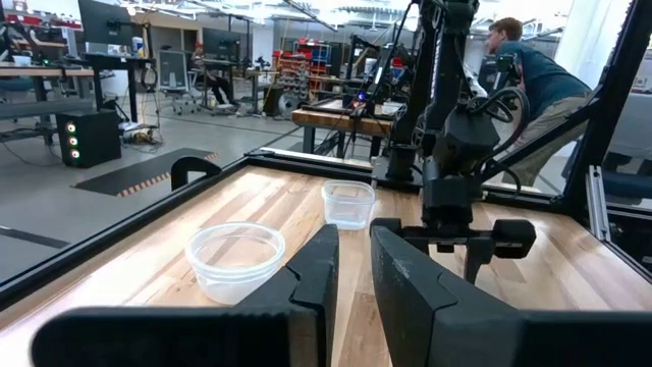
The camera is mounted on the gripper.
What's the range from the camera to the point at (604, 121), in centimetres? 60.7 centimetres
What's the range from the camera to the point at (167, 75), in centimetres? 439.7 centimetres
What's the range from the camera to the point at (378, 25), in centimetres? 446.8 centimetres
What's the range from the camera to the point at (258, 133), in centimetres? 418.5 centimetres
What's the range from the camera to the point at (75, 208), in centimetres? 218.2 centimetres
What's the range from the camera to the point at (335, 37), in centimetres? 461.1 centimetres
